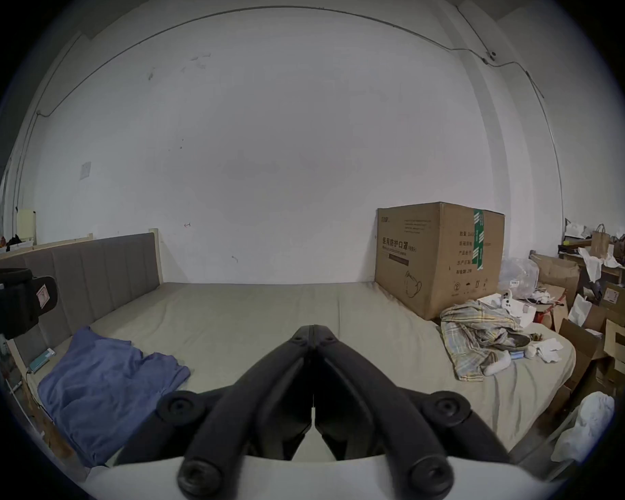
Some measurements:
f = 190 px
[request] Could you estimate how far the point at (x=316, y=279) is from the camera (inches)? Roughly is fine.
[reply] 49 in
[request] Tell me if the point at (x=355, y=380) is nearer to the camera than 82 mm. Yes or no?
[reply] yes
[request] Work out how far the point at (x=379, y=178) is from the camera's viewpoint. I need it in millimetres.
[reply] 1197 mm
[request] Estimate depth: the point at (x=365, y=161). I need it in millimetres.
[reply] 1169 mm
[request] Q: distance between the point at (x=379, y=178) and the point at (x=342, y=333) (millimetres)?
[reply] 1018 mm
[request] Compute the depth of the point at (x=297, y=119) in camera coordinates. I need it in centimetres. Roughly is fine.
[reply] 108 cm
